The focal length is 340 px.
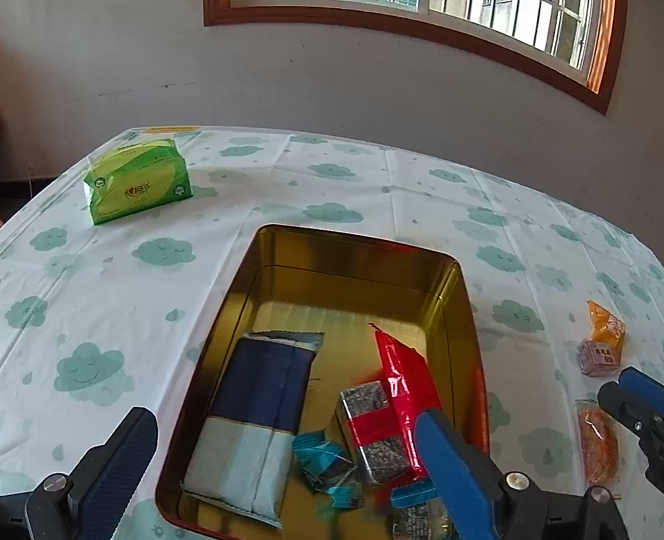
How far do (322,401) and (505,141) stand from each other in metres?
1.273

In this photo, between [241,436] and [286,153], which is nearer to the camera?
[241,436]

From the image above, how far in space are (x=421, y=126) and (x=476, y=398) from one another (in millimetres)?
1160

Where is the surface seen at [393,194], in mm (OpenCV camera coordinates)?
(86, -106, 459)

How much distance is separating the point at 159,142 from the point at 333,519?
0.444 m

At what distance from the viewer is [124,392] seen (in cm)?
20.3

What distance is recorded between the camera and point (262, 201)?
0.406m

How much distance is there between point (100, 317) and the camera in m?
0.249

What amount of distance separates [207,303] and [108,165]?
0.245 meters

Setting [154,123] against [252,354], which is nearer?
[252,354]

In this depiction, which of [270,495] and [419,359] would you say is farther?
[419,359]

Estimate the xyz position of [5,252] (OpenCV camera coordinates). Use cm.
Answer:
(-43.1, -4.4, 29.6)

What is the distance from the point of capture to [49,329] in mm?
229

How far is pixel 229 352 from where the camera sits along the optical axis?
0.736 feet

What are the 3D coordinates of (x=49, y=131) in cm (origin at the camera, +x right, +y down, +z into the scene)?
(-144.9, -82.6, 123.3)

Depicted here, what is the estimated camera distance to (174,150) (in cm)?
37.8

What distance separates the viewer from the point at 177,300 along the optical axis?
0.276 m

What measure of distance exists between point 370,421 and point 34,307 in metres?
0.334

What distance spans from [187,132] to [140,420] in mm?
635

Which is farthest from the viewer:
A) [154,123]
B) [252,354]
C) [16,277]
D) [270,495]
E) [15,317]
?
[154,123]

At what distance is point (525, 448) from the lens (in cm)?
21.0

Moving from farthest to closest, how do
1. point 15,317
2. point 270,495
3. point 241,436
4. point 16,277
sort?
point 16,277, point 15,317, point 241,436, point 270,495

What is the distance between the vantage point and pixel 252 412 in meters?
0.174
